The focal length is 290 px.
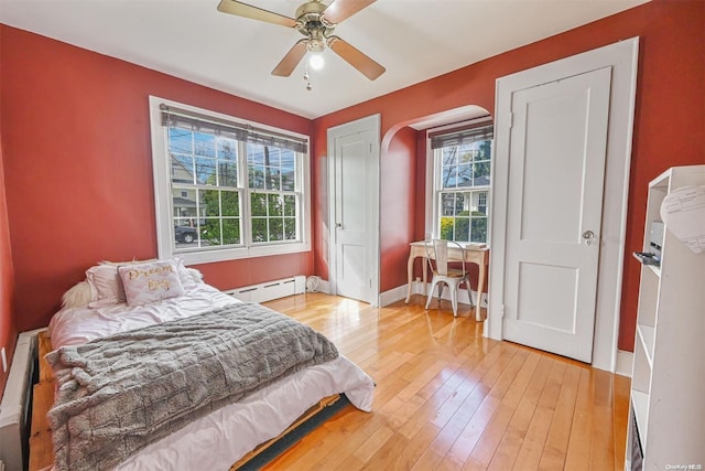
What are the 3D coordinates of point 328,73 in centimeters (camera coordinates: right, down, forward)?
(-23, -154, 274)

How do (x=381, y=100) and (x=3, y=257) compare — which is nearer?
(x=3, y=257)

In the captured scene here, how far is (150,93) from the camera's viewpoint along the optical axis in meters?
2.70

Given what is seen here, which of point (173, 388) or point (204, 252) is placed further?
point (204, 252)

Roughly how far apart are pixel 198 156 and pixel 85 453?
279 cm

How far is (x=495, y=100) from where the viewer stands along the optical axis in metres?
2.52

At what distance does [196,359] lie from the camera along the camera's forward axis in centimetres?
130

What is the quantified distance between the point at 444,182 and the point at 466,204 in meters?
0.44

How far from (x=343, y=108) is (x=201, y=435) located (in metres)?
3.59

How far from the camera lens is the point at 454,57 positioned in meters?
2.53

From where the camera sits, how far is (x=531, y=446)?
147 cm

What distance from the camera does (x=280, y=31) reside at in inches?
83.4

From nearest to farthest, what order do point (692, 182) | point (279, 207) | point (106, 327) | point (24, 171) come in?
point (692, 182) < point (106, 327) < point (24, 171) < point (279, 207)

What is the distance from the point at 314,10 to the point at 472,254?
102 inches

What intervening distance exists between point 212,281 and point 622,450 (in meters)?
3.48

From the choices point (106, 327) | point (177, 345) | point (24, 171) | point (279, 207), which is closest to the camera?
point (177, 345)

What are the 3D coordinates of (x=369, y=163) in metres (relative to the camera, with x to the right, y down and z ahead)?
(0.21, -0.88, 3.53)

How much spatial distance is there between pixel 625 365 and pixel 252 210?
12.3 ft

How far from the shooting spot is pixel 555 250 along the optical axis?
7.51ft

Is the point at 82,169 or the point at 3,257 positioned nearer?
the point at 3,257

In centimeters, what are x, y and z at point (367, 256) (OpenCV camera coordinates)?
(19, 27, 366)

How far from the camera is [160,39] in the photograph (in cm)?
223

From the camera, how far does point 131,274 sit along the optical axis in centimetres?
227
